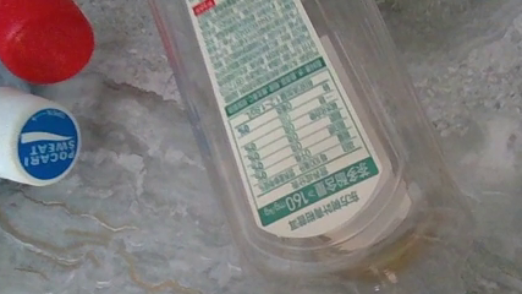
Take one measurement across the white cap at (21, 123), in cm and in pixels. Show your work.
Actual size ≈ 2.9 cm
Opposite edges: (8, 179), (29, 93)
Size in pixels = sqrt((29 - 8)^2 + (179 - 93)^2) = 89 px
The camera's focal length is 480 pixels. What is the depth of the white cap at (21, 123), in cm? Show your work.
Distance = focal length * actual size / size in pixels = 480 * 2.9 / 89 = 15.6 cm
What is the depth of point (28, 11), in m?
0.15
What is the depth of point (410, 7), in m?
0.17
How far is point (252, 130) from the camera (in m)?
0.11
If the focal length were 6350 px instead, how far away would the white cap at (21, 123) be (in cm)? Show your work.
Distance = focal length * actual size / size in pixels = 6350 * 2.9 / 89 = 206.9 cm
